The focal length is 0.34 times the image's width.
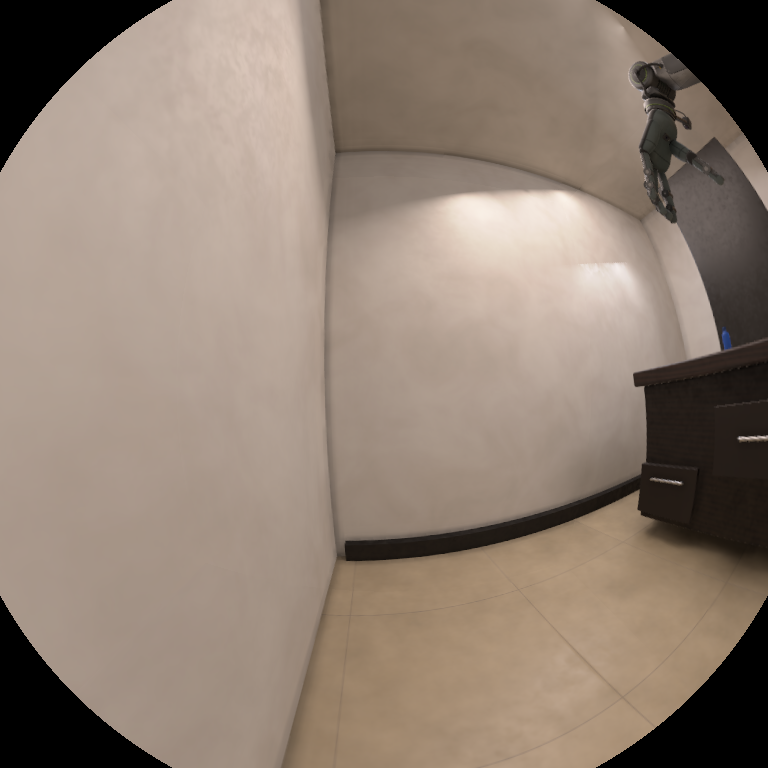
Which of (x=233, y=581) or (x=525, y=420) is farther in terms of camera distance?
(x=525, y=420)

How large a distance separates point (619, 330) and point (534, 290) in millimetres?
794

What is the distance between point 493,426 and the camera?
3.896 feet

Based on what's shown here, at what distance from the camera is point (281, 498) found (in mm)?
524

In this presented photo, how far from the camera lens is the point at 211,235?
27.1cm

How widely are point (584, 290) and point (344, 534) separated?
79.82 inches

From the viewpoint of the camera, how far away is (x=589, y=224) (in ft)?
4.672

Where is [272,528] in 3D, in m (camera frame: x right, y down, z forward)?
(-0.225, 0.291, 0.445)

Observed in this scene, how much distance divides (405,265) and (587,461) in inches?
59.97

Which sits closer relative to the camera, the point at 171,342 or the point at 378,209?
the point at 171,342

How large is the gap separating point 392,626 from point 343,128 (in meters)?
2.571

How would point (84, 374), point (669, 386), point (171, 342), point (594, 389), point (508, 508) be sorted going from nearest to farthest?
point (84, 374), point (171, 342), point (669, 386), point (508, 508), point (594, 389)

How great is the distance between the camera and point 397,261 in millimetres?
1277

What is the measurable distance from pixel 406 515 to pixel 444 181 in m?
2.011

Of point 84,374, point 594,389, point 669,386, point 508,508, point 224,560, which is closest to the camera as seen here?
point 84,374

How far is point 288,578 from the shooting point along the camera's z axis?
1.518 feet

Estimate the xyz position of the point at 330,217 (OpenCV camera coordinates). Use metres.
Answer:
(-0.311, -0.966, 1.303)

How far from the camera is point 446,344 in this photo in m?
1.229

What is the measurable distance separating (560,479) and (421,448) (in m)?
0.836

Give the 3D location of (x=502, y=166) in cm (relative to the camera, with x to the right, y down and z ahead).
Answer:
(94.3, -173.0, 144.8)

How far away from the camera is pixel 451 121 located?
3.638 ft

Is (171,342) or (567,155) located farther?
(567,155)

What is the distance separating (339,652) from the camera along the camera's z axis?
0.458 meters
